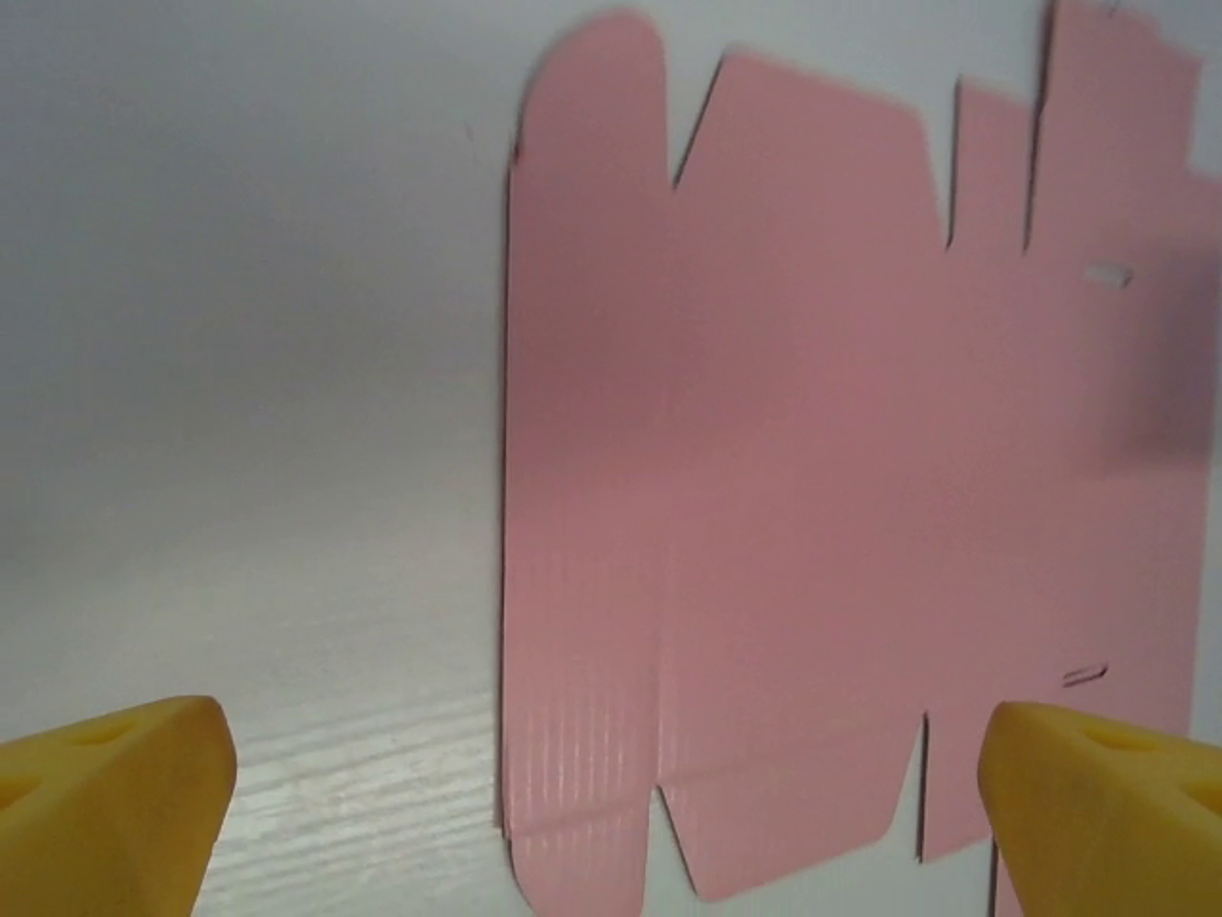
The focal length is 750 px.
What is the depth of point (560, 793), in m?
0.164
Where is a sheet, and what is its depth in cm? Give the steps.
Location: (802, 480)
Edges: (861, 90), (861, 847)
Size in the image = 847 − 90 = 757 px
Actual size ≈ 21.3 cm
Distance from the camera = focal length × actual size ÷ size in the image = 750 × 21.3 ÷ 757 = 21.1 cm
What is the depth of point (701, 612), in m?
0.182
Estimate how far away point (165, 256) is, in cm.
12.1
